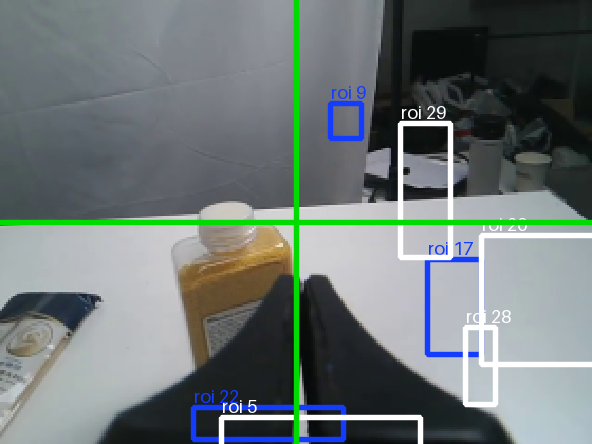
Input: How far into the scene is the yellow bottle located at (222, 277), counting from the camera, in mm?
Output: roughly 319 mm
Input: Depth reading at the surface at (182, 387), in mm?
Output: roughly 65 mm
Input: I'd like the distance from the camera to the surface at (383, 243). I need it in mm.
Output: roughly 586 mm
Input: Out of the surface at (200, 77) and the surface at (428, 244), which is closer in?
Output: the surface at (428, 244)
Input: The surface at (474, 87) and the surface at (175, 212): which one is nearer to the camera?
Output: the surface at (175, 212)
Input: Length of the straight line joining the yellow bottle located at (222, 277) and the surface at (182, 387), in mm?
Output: roughly 257 mm
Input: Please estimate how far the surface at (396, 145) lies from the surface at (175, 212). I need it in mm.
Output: roughly 552 mm
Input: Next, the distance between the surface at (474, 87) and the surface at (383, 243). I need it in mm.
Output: roughly 3660 mm
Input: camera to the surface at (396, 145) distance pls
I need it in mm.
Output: roughly 1087 mm
